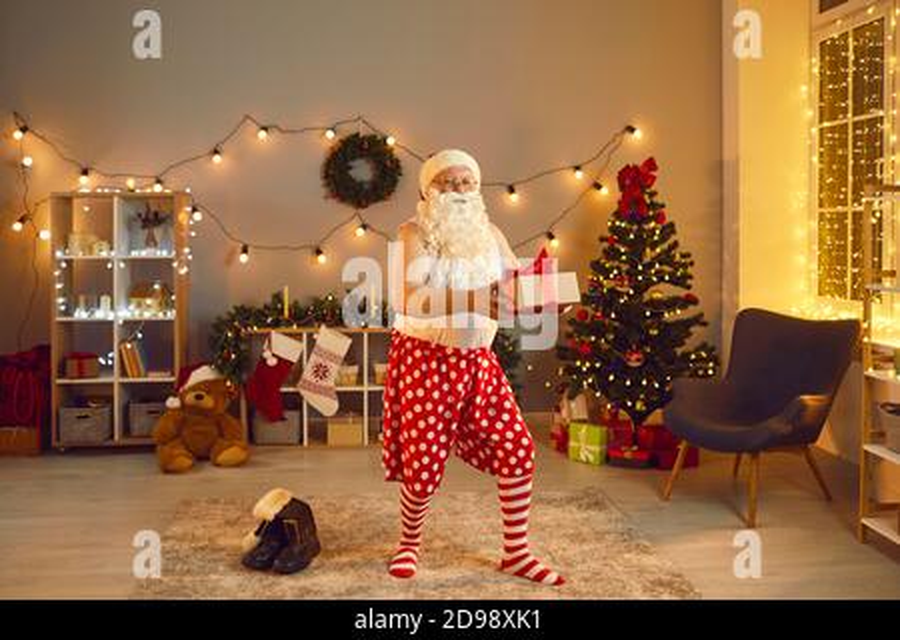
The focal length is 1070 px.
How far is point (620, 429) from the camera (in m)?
5.520
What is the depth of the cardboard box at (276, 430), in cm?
600.4
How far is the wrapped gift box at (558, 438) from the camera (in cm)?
581.6
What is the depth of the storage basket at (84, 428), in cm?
578.5
